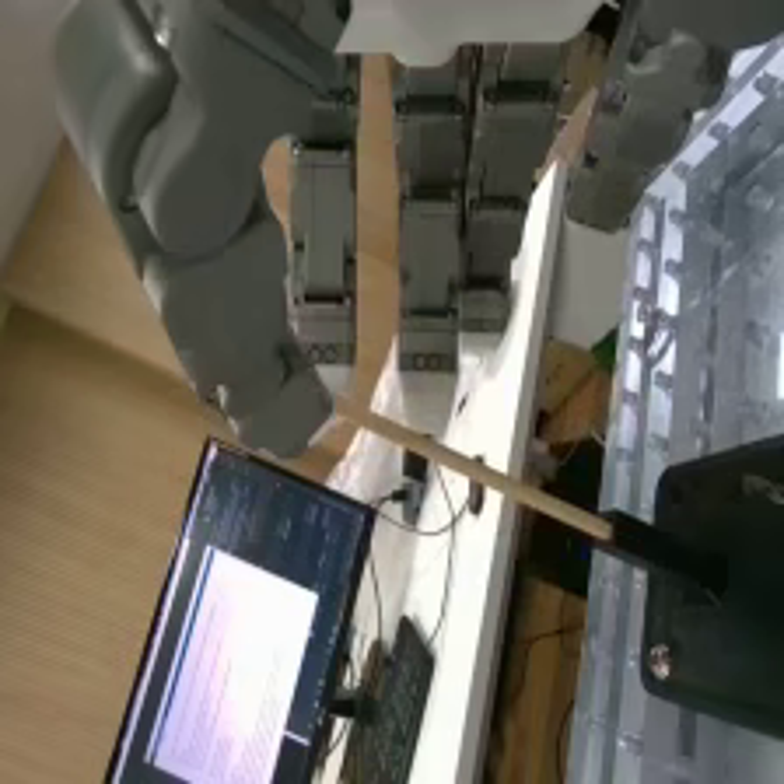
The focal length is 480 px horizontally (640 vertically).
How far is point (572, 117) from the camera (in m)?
2.03
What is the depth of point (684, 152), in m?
0.27
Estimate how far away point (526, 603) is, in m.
1.69
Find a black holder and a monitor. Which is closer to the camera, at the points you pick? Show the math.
Black holder: at (712, 551), depth ≈ 17.0 cm
Monitor: at (239, 673), depth ≈ 80.9 cm
Comparison: 17.0 < 80.9
Closer to the camera: black holder
